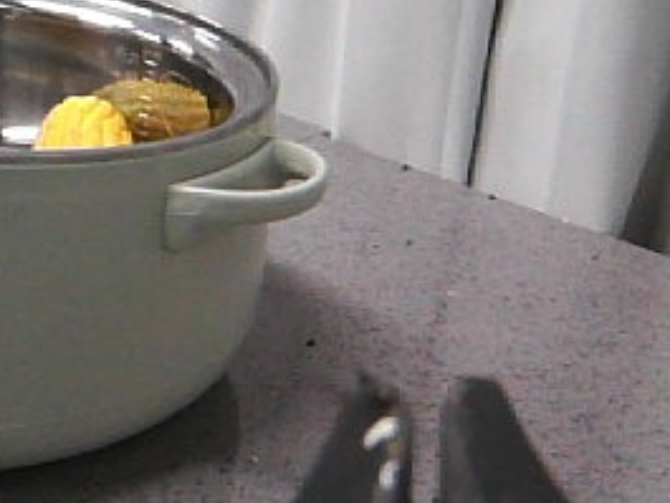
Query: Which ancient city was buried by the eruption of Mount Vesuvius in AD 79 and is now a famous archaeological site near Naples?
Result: The ancient city was Pompeii.
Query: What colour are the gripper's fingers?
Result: Black or dark grey
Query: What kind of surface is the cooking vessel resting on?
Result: It is resting on a flat, speckled greyish surface.
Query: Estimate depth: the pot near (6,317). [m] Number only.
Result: 0.428
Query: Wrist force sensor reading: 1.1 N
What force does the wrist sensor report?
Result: 1.1 N
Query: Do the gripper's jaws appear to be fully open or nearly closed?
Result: Nearly closed
